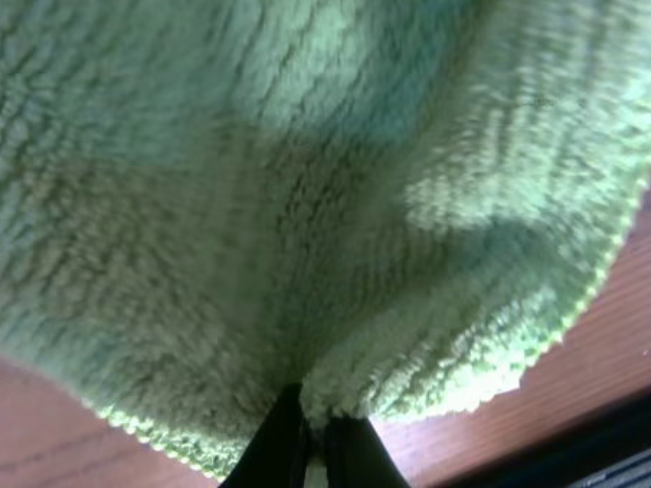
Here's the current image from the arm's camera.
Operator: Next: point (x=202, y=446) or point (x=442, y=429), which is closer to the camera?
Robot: Point (x=202, y=446), it seems.
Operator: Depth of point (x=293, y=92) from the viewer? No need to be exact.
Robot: It's about 9 cm away.
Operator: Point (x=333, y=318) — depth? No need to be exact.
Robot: It's 11 cm away.
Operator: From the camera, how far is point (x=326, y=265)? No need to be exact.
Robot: That's 11 cm.
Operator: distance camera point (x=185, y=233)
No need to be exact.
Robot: I'd say 10 cm.
